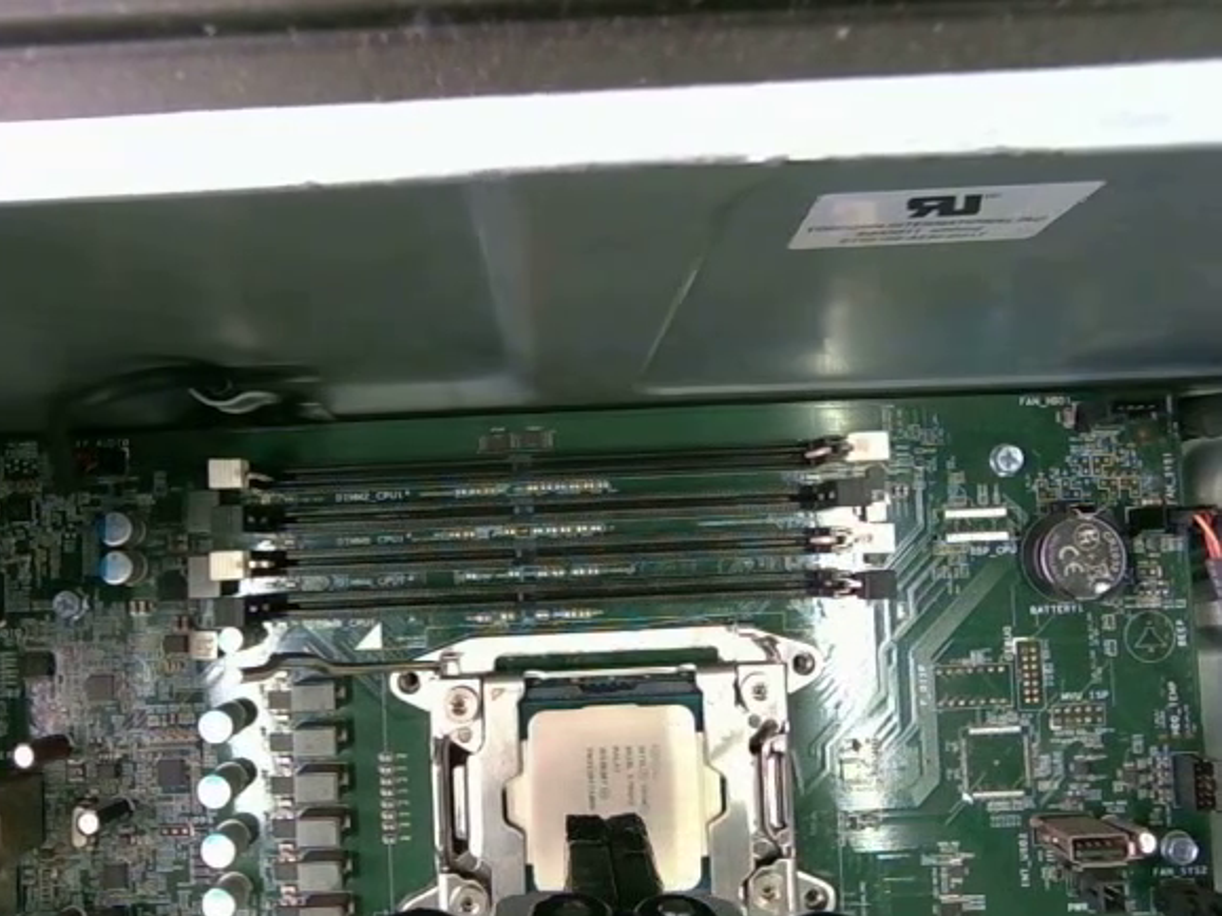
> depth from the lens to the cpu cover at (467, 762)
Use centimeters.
Looks like 19.3 cm.
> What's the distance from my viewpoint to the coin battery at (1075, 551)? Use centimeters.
Maybe 19.4 cm.
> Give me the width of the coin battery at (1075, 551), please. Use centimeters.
roughly 2.4 cm
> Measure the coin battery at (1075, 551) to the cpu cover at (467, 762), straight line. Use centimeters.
My estimate is 15.0 cm.
